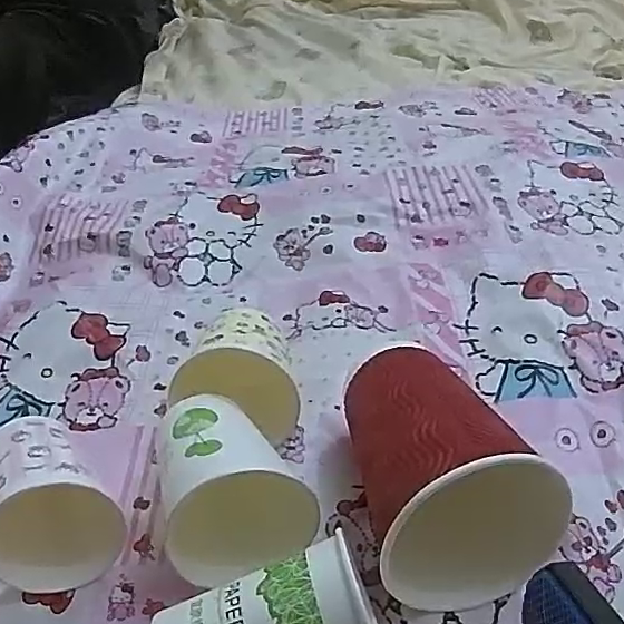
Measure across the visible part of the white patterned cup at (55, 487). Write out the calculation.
Actual span ≈ 8.5 cm
Edges: (47, 592), (61, 423)
Apparent span = sqrt((61 - 47)^2 + (592 - 423)^2) = 170 px
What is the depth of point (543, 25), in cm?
106.5
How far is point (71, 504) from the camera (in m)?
0.302
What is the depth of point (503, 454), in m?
0.251
